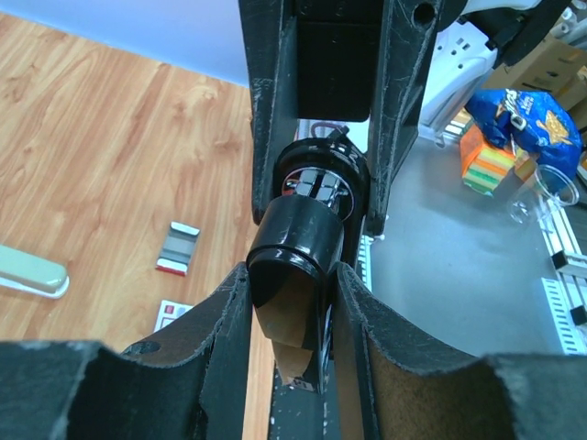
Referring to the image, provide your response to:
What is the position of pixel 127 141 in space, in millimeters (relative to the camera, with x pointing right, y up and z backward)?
(-247, 116, -589)

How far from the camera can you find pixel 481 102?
0.75m

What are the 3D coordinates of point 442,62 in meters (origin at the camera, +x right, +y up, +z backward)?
(0.177, 0.186, -0.468)

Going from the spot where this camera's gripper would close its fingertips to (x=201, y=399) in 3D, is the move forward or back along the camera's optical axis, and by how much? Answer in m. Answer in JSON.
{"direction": "back", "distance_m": 0.118}

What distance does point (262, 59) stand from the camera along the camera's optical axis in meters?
0.15

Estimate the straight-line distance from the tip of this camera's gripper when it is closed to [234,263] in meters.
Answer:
0.40

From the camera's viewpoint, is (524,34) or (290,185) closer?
(290,185)

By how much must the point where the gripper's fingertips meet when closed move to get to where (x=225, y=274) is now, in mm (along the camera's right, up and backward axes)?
(-90, -53, -372)

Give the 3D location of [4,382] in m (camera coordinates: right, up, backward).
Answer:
(-0.024, -0.014, -0.033)

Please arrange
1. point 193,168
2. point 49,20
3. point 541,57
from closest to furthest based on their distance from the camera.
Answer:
point 193,168
point 49,20
point 541,57

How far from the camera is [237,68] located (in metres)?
0.78

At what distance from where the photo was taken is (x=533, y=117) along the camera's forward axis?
0.73 m

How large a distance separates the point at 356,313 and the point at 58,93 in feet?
2.16

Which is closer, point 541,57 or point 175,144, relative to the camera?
point 175,144

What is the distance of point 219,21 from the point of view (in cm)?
70.5

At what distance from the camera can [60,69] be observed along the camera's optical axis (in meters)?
0.63

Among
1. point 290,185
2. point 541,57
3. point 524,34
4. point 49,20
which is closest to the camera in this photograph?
point 290,185

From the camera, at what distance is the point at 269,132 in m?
0.15

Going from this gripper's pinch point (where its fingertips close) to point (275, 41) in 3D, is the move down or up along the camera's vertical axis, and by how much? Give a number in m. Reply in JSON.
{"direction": "up", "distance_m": 0.086}

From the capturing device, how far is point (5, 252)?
0.41 metres

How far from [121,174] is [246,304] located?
507 mm

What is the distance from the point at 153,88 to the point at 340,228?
0.63 m

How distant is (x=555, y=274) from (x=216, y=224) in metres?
0.61

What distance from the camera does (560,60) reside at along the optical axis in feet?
7.93

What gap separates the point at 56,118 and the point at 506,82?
9.005 feet

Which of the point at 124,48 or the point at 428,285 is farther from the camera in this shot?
the point at 124,48

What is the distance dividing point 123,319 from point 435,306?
0.43 meters
